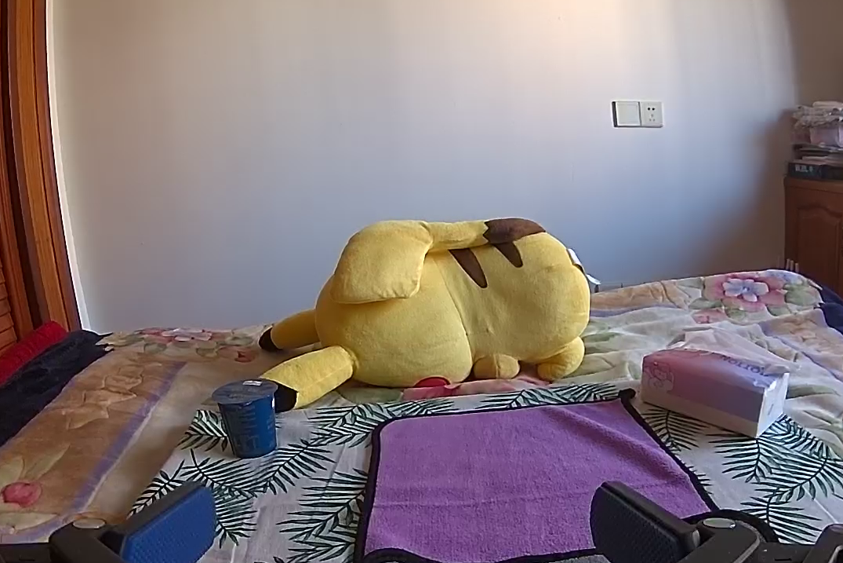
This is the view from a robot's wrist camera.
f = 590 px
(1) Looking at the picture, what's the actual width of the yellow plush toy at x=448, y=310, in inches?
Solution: 8 in
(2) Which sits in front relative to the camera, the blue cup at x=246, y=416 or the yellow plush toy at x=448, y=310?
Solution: the blue cup
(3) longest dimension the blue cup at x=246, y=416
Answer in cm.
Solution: 8 cm
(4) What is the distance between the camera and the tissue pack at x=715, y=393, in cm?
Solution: 52 cm
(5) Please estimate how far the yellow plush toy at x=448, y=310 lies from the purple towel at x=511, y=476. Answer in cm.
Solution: 30 cm
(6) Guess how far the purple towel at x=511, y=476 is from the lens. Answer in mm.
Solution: 473 mm
